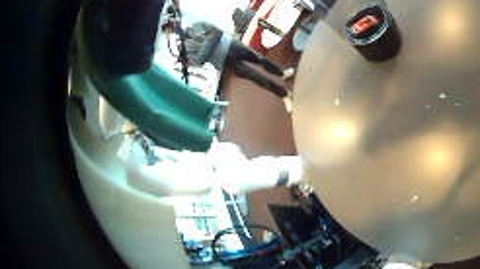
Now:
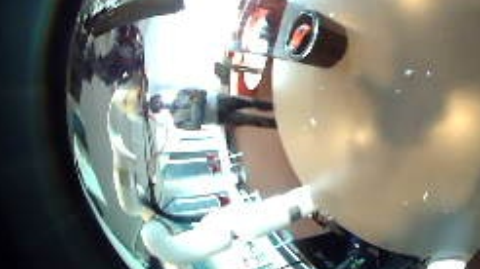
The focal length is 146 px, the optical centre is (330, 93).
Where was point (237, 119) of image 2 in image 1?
[241, 71]
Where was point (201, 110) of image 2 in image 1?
[212, 48]
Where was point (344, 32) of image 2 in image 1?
[400, 38]
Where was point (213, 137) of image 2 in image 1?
[207, 78]
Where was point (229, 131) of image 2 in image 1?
[223, 78]
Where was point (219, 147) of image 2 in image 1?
[209, 89]
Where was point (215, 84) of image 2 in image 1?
[229, 29]
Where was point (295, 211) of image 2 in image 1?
[283, 177]
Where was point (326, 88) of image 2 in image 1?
[362, 79]
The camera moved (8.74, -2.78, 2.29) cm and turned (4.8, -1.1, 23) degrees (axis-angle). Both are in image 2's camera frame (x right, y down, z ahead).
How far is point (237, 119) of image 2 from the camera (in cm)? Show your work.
Same point in image 1: (241, 71)
Lens distortion: too large to triangulate
Estimated depth ≈ 142.5 cm
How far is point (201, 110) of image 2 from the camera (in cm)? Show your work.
Same point in image 1: (212, 48)
Lens distortion: too large to triangulate
Estimated depth ≈ 110.6 cm
